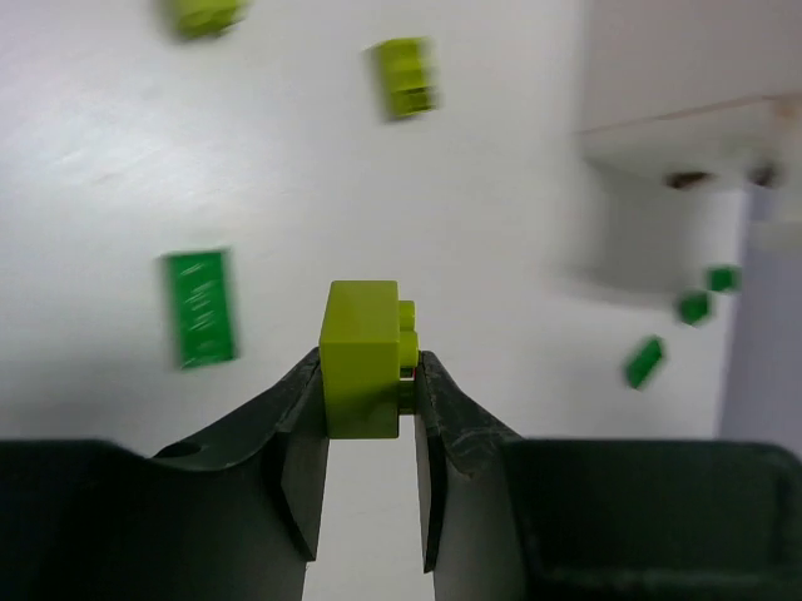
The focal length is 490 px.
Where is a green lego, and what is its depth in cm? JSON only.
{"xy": [369, 338], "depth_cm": 12.1}
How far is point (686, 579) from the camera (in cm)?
2.9
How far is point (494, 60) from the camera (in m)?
0.391
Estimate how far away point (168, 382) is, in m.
0.272
